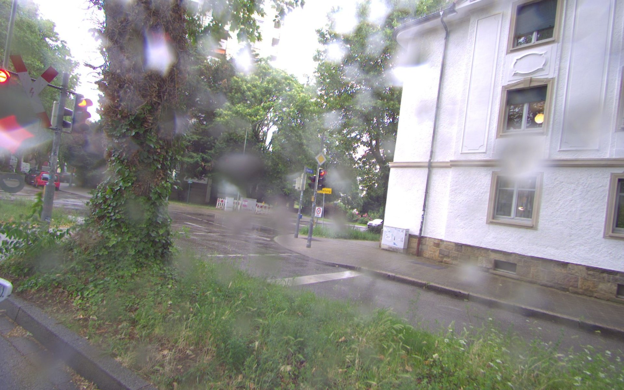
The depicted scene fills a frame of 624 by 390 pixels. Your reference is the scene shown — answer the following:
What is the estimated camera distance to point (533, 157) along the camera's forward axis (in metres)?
10.6

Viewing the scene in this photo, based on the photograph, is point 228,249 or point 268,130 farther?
point 268,130

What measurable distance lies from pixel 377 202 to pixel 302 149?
35.8m

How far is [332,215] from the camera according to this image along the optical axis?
181 ft

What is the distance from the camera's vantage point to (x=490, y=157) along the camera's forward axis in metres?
11.6

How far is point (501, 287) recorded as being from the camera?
358 inches

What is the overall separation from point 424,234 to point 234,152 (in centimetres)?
2486

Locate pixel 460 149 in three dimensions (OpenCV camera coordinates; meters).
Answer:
(5.69, -2.04, 12.43)

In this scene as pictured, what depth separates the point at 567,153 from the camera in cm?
997

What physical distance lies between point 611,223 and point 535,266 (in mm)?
2254

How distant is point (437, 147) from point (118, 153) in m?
31.3

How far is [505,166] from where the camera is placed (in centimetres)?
1120

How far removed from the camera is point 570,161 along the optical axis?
9.82m

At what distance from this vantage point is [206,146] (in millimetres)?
33295

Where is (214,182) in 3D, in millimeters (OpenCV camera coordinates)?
(-11976, -2476, 38592)

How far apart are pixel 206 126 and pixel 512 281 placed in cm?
3248

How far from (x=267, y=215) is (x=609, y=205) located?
2992cm

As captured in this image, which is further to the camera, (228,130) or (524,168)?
(228,130)

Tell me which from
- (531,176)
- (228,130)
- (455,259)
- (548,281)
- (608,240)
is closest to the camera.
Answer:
(608,240)

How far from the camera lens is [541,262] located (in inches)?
399

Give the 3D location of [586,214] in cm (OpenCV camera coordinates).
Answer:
(811, 30, 950)

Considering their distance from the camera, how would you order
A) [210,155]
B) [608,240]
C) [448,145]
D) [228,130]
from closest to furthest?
1. [608,240]
2. [448,145]
3. [210,155]
4. [228,130]

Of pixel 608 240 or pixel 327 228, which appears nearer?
pixel 608 240
